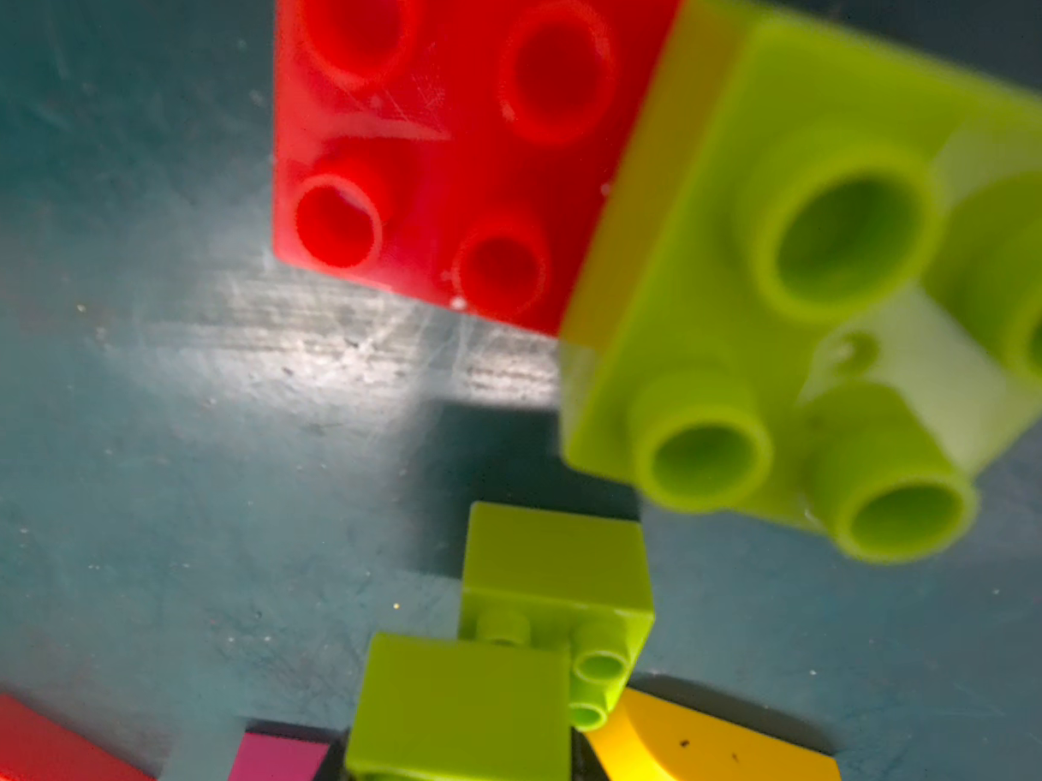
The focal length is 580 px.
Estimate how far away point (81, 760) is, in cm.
19.3
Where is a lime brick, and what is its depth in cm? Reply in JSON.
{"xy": [559, 589], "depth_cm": 9.2}
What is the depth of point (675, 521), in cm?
10.3
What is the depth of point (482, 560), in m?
0.096
